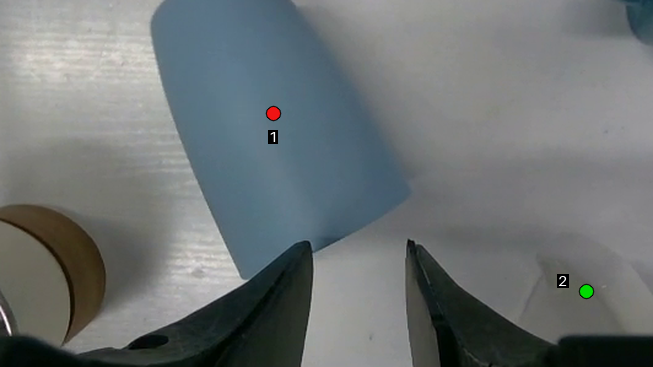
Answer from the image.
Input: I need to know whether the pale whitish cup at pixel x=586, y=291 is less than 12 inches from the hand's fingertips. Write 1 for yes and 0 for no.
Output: 1
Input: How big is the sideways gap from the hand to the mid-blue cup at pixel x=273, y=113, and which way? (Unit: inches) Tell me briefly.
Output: 1.2 inches to the left or so.
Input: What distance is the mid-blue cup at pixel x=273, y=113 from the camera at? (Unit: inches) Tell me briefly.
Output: 6.4 inches, roughly.
